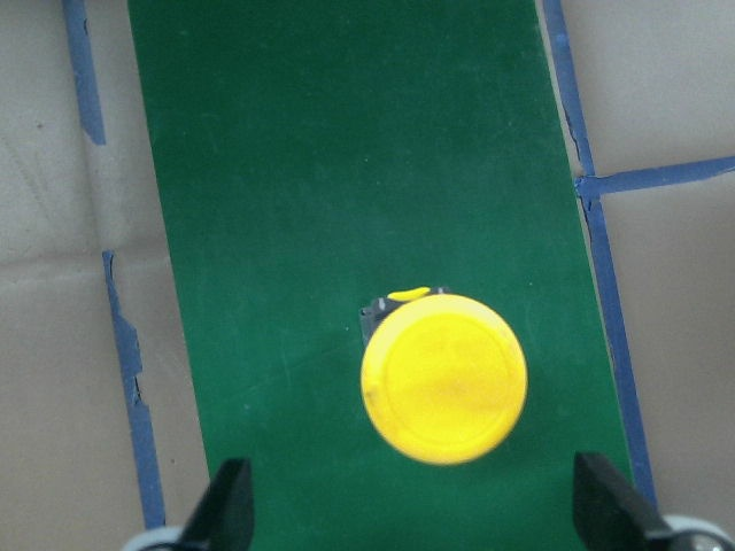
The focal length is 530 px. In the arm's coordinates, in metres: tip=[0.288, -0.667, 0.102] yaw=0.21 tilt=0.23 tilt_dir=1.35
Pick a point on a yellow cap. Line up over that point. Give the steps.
Yellow cap: pixel (442, 362)
Spot straight below the gripper: (394, 444)
Gap right in the image ≈ 0.014 m
Gap up in the image ≈ 0.031 m
Image right, in the arm's axes = (cos(yaw), sin(yaw)) = (cos(0.21), sin(0.21)) = (0.978, 0.208)
Image up, in the arm's axes = (-sin(yaw), cos(yaw)) = (-0.208, 0.978)
Move = gap right × image right + gap up × image up = 0.014 × (0.978, 0.208) + 0.031 × (-0.208, 0.978) = (0.007, 0.033) m
Goal = tip + move = (0.288, -0.667) + (0.007, 0.033) = (0.295, -0.634) m
Distance to move = √(0.007² + 0.033²) = 0.034 m
Lined up before the move (within 0.02 m)? 0.034 ≥ 0.02, so no
